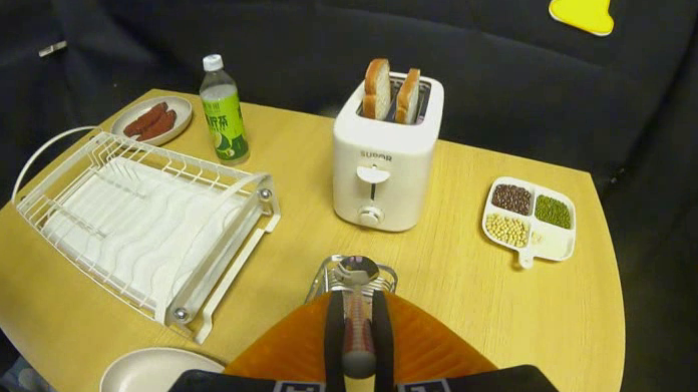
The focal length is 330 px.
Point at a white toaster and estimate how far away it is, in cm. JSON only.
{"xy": [381, 150], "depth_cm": 35.4}
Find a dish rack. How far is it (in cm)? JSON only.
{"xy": [154, 216], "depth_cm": 41.8}
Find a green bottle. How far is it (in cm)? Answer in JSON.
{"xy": [221, 103], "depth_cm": 46.3}
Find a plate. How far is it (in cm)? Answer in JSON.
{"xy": [181, 105], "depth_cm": 67.1}
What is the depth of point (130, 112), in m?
0.64
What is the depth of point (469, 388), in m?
0.06
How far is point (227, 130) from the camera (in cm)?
49.7
